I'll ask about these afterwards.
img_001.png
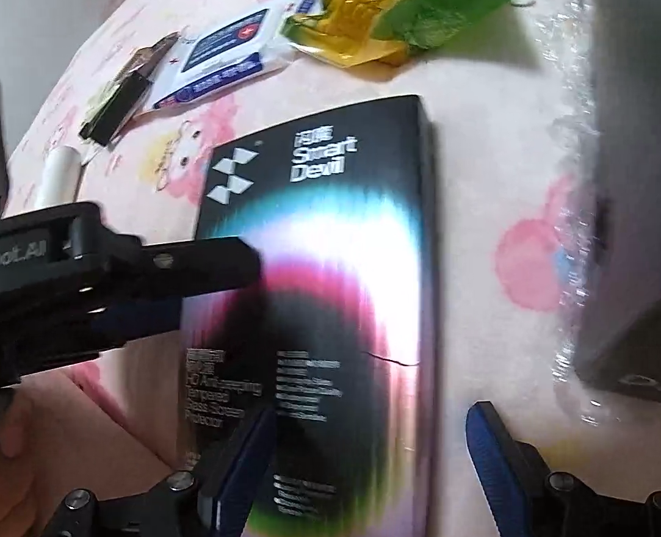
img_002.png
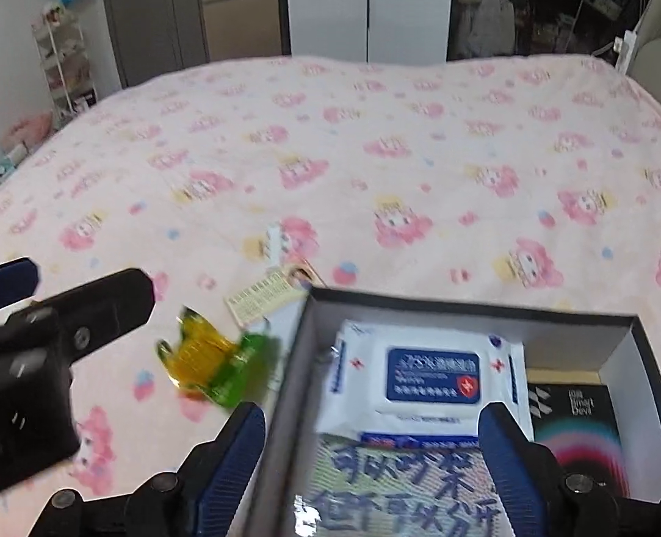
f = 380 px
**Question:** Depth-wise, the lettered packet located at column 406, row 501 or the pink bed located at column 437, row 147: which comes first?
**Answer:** The nearer one is the lettered packet.

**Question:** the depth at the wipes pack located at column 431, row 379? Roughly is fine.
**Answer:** It's about 27 cm away.

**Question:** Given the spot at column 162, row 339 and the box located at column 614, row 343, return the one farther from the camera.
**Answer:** The spot at column 162, row 339, by depth.

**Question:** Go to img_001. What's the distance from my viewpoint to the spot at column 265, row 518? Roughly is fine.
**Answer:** About 11 cm.

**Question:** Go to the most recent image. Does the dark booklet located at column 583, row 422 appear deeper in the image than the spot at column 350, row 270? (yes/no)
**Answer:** No.

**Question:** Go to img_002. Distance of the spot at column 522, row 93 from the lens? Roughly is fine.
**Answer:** The spot at column 522, row 93 sits about 79 cm away.

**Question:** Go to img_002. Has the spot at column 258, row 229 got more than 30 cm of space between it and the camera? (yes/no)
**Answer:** Yes.

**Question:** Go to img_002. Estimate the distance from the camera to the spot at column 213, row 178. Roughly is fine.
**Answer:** Estimated at 59 cm.

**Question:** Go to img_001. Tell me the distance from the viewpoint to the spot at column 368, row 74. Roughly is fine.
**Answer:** It's 17 cm away.

